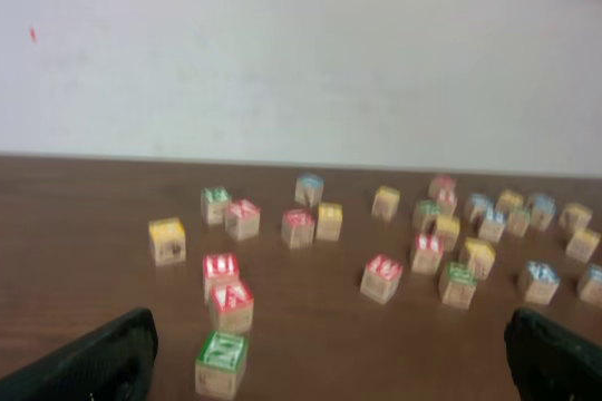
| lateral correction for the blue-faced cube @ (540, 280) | Right. |
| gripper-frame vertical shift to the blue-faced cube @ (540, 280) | Down by 183 mm. |
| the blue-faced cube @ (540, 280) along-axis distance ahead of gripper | 250 mm. |
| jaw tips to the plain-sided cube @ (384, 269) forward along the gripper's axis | 232 mm. |
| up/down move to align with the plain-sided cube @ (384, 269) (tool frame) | Down by 154 mm. |
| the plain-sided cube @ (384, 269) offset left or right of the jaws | Right by 57 mm. |
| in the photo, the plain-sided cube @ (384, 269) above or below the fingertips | Above. |
